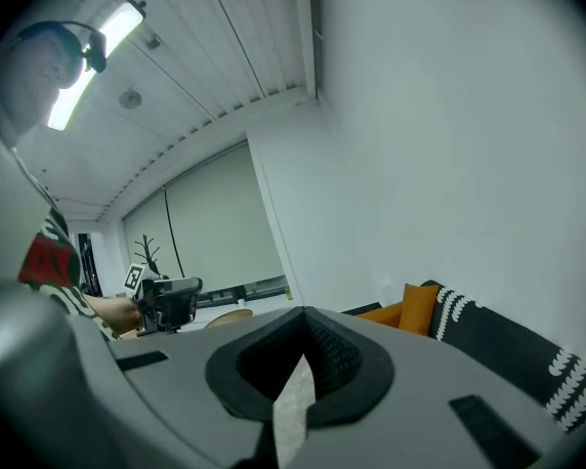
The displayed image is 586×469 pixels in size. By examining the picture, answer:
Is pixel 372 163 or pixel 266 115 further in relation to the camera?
pixel 266 115

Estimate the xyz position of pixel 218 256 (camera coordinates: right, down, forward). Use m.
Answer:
(-1.035, 0.303, 2.071)

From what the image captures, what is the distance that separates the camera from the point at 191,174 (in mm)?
2109

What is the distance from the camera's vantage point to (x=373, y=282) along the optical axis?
1.529 meters

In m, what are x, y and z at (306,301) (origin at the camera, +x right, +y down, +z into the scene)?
(0.151, 0.774, 1.704)

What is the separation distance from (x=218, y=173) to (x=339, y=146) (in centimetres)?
161.6

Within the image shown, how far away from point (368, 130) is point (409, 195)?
0.556 m

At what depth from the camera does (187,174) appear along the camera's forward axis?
2122 millimetres

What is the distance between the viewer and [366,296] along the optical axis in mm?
1567

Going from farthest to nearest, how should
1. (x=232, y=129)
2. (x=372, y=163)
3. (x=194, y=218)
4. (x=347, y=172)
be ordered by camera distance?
(x=194, y=218) → (x=232, y=129) → (x=347, y=172) → (x=372, y=163)

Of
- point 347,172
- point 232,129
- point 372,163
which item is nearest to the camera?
point 372,163

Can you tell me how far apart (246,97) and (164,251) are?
266.1 centimetres

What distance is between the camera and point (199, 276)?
85.71 inches

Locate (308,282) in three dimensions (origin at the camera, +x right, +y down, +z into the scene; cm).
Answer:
(17.2, 53.2, 168.3)

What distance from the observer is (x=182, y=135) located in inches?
69.28

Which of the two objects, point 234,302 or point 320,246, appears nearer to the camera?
point 320,246

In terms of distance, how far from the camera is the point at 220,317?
1.688 metres

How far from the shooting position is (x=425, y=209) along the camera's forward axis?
1.989 ft

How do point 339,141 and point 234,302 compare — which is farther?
point 234,302

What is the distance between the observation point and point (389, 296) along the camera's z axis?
1.327 meters

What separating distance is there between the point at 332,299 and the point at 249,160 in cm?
200.4

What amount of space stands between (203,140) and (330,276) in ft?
7.754

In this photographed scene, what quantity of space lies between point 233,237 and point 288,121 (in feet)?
5.244
